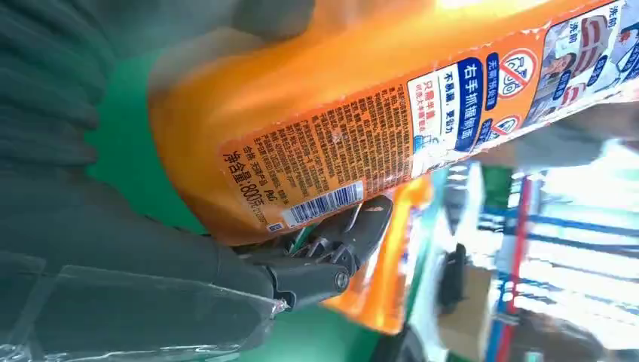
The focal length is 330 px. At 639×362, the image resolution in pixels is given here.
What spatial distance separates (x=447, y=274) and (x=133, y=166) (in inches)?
34.00

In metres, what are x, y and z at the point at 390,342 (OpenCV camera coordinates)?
(0.121, 0.273, 0.554)

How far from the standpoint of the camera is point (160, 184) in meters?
0.210

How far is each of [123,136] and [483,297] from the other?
100.0cm

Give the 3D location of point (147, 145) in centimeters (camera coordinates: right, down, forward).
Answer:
(-10.6, -2.3, 20.0)

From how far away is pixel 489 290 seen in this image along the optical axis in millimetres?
928

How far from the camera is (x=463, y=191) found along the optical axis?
93.5 cm

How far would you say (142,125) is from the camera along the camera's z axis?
195 millimetres

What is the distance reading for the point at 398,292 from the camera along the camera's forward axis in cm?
42.8

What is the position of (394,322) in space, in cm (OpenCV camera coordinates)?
(9.7, 18.0, 41.9)

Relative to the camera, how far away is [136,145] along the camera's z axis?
0.194 m

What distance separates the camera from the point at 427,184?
0.483 m

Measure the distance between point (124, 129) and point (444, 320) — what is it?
95.2cm

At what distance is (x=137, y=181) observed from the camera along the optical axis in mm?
197

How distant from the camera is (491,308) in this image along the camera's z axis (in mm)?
917
